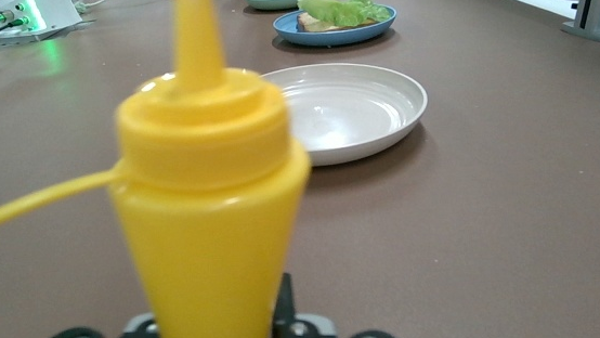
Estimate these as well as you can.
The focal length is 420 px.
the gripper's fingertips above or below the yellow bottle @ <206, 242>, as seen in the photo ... Below
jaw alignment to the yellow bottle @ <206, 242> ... Left by 0 cm and up by 5 cm
